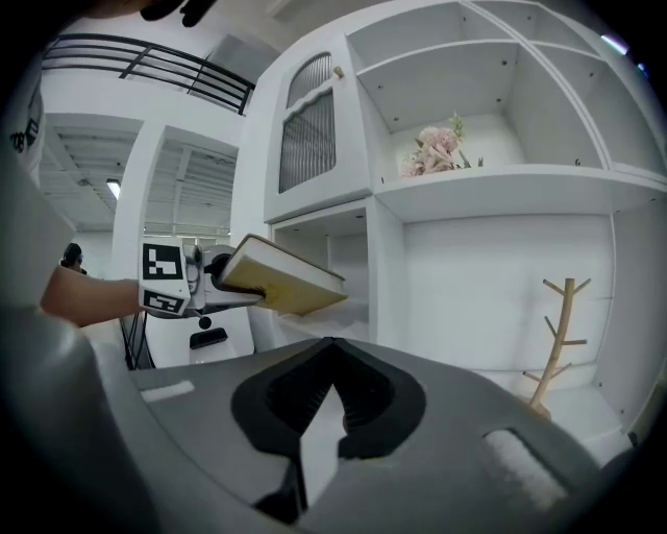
Operator: Depth estimate for pixel (391, 282), please. Answer in a sentence.
Robot: It's 28.9 cm away.
Operator: If you measured straight from pixel (228, 272) to pixel (445, 233) with a ruler, what would you get? Answer in a sentence.
Robot: I'd say 48.2 cm.
Operator: For this image, determine the depth of pixel (262, 164). Answer in a sentence.
Robot: Its depth is about 87.2 cm.
Operator: Pixel (228, 272) vs pixel (275, 214): is the first one nearer the camera?
Robot: yes
Operator: Please compare pixel (287, 266) and pixel (445, 233) and say which is nearer to the camera. Answer in a sentence.
Robot: Pixel (287, 266) is the nearer one.
Operator: From this vantage point, how far off is pixel (351, 276)? Tell me briefly.
Robot: 52.4 cm, roughly.
